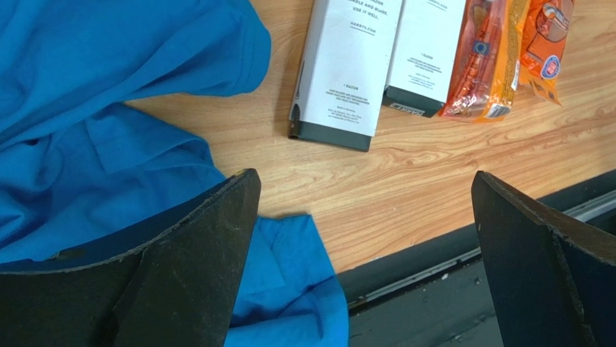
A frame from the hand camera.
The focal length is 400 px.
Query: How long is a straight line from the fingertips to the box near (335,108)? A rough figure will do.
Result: 13 cm
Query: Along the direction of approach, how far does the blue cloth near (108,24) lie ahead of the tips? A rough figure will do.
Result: 10 cm
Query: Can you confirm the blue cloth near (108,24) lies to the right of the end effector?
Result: No
